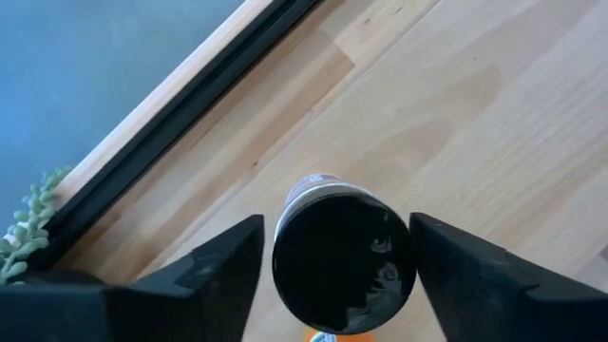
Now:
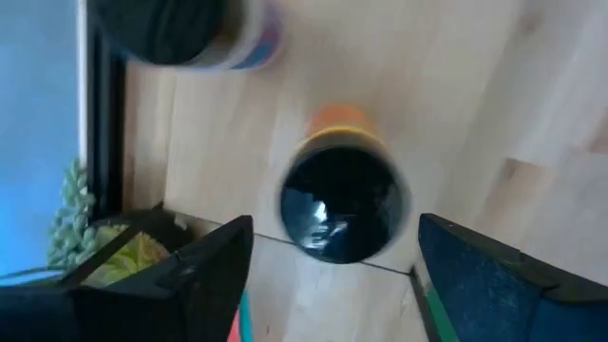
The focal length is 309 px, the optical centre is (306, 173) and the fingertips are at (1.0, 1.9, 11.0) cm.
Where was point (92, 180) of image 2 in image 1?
[60, 217]
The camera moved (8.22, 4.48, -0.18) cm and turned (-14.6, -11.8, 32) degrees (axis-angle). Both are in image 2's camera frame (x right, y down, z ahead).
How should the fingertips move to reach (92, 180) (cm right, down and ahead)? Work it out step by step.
Same point in image 1: (60, 217)
Lens distortion: small
Corrected for the turn = (60, 217) rotated by (14.6, 11.8, -32) degrees = (186, 230)
Shift in x = 186 - 92 = 94 px
Pixels from centre = 186 - 306 = -120 px
Depth = (focal length * move right - pixels from centre * move ahead) / shift = (309 * 8.22 - (-120) * (-0.18)) / 94 = (2539.98 - 21.6) / 94 = 2518.38 / 94 = 26.8 cm
Right of the camera ~ -18.8 cm
Down from the camera ~ 0.6 cm
Offset = (right, down, depth) - fingertips = (-18.8, 0.6, 26.8) - (1.0, 1.9, 11.0) = (-19.8, -1.3, 15.8) cm
Between the fingers? no
